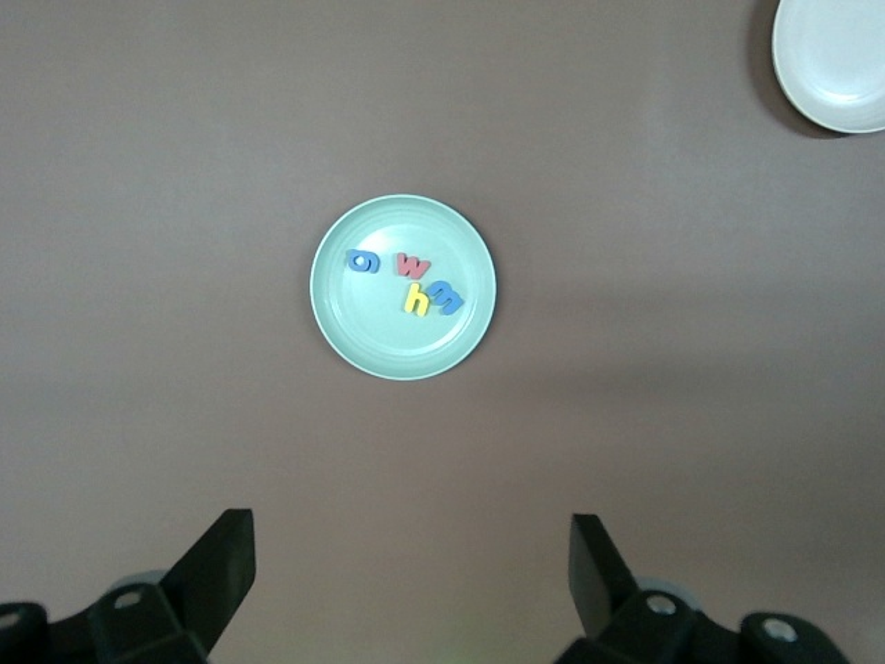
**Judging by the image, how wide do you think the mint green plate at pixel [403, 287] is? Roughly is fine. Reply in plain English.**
20 cm

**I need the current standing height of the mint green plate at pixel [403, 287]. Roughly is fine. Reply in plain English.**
Its top is 2 cm up.

